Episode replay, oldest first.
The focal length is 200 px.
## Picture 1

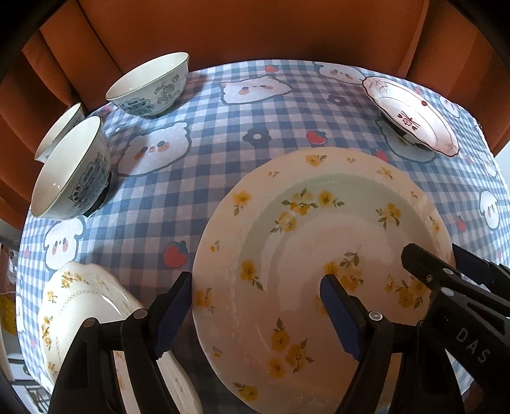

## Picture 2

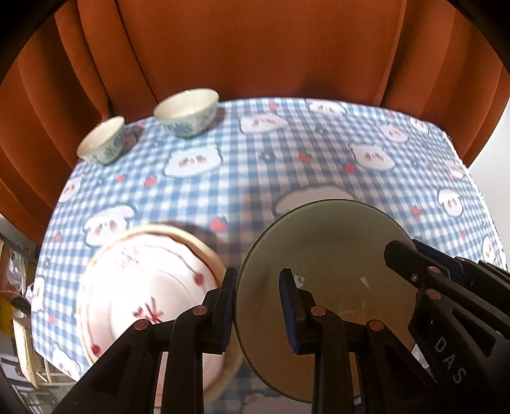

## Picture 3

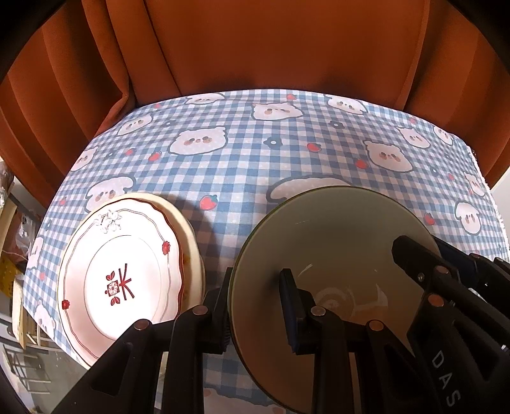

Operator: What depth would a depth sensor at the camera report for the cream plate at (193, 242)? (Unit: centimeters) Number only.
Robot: 16.2
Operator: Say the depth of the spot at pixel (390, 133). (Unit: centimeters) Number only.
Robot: 32.0
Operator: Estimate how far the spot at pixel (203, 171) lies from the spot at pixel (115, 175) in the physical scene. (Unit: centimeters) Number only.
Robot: 18.1
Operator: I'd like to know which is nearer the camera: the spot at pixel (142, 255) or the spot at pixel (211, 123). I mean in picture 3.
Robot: spot at pixel (142, 255)
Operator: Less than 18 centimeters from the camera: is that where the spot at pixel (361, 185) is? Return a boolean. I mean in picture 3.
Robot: false
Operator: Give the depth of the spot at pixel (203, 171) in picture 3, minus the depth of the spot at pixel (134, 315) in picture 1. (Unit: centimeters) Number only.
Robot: 19.6
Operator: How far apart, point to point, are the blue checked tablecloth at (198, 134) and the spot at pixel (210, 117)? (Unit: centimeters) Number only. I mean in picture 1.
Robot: 3.3
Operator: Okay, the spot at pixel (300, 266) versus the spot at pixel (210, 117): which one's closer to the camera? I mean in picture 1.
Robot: spot at pixel (300, 266)
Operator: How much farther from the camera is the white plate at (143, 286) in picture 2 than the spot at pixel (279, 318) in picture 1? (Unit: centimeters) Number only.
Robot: 6.2
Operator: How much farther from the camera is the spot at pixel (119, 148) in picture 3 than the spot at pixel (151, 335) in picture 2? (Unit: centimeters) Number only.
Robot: 25.6
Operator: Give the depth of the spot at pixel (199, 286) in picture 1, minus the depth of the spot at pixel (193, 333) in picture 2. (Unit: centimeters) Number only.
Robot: 4.2
